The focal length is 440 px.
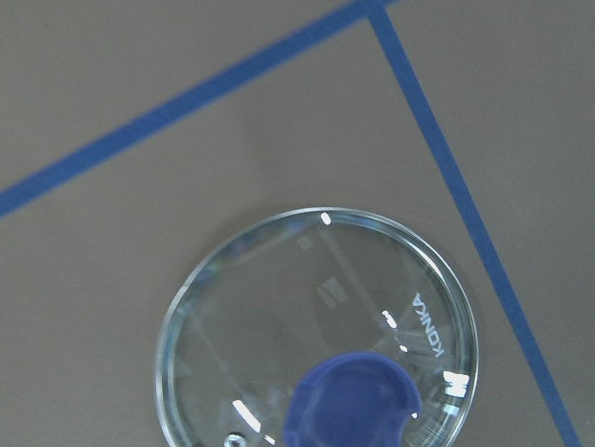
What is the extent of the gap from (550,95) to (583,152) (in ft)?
0.133

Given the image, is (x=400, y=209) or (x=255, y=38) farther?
(x=400, y=209)

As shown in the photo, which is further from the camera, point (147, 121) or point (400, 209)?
point (400, 209)

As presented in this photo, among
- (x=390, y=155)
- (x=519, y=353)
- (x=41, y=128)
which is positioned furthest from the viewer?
(x=519, y=353)

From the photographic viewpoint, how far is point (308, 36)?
0.733 ft

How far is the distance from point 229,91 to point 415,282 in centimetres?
14.3

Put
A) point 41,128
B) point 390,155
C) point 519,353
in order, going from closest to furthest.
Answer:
point 41,128 → point 390,155 → point 519,353

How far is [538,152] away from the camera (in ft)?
0.836

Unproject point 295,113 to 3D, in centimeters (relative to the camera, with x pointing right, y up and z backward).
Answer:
(-0.1, 5.6, -22.8)

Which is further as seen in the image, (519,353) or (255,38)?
(519,353)

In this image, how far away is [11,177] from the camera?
20.9 cm

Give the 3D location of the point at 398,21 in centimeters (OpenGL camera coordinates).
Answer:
(5.2, 10.4, -23.0)

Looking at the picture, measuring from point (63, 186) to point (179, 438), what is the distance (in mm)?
144

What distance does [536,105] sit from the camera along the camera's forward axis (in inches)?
9.85

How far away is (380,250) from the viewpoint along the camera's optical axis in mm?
244

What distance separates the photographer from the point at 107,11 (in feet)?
0.676

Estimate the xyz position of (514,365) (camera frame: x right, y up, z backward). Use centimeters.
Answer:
(13.0, -8.6, -26.7)

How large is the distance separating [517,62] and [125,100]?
0.682 ft

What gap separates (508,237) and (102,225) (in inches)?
8.72

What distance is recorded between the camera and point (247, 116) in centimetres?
22.4

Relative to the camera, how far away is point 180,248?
227 millimetres

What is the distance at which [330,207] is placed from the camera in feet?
0.779

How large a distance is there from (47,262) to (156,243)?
5.2 centimetres
